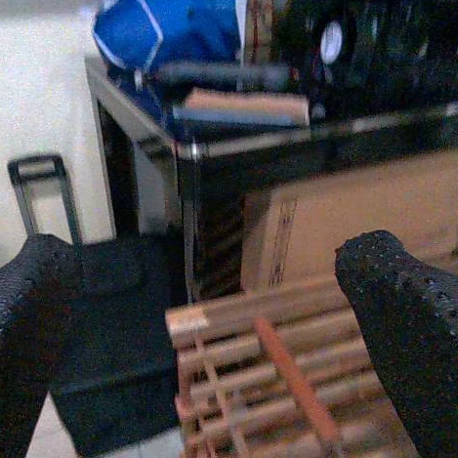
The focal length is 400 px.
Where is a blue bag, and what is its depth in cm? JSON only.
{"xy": [152, 27], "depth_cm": 67.3}
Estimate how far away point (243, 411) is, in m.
0.406
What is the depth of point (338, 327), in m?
0.489
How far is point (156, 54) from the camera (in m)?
0.674
